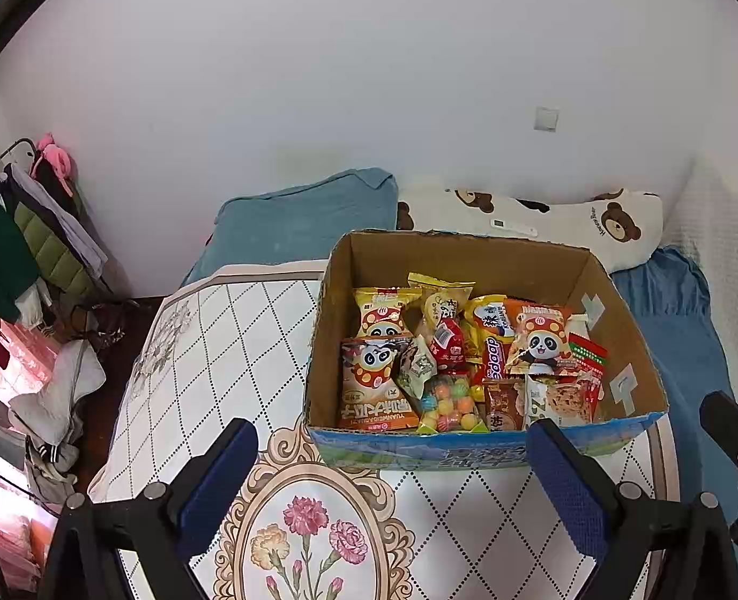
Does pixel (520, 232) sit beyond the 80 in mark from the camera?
no

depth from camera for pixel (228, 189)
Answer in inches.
Estimated at 39.4 in.

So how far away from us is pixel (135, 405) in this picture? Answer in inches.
Maybe 13.7 in.

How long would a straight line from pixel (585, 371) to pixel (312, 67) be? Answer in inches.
Looks like 34.6 in.

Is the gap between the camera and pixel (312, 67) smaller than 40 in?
yes

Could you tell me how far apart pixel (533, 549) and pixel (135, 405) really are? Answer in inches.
Looks like 19.4 in.

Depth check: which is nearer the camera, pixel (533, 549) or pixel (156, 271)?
Should be pixel (533, 549).

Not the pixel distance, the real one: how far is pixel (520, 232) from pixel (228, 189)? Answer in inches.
I get 36.7 in.

